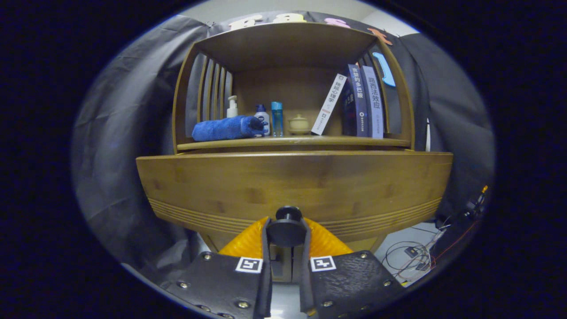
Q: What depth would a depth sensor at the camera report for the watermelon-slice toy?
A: Can't see any watermelon-slice toy
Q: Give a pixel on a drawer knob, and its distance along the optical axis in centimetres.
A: column 288, row 228, 10.9 cm
